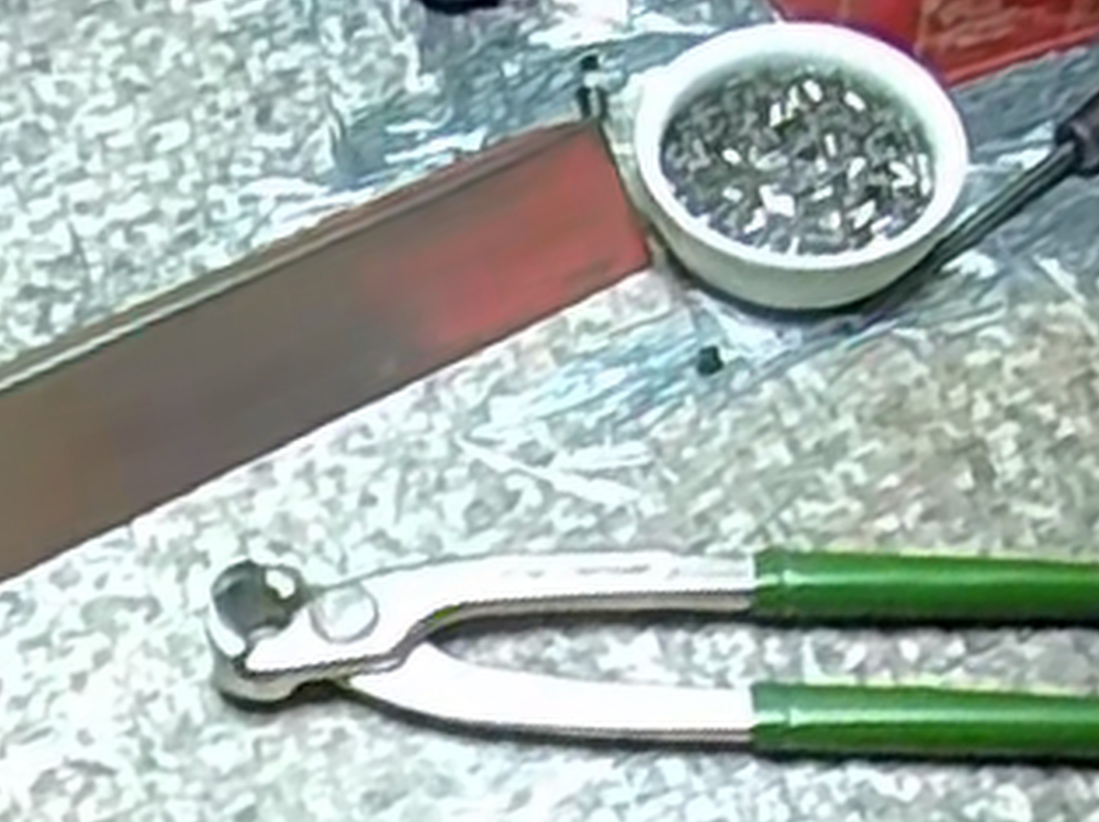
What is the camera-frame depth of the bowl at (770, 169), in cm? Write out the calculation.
Opposite edges: (626, 165), (971, 165)
Actual span across the line of sight ≈ 7.9 cm
Apparent span = 971 − 626 = 345 px
Focal length ≈ 1950 px
Depth = focal length × actual span ÷ apparent span = 1950 × 7.9 ÷ 345 = 44.7 cm
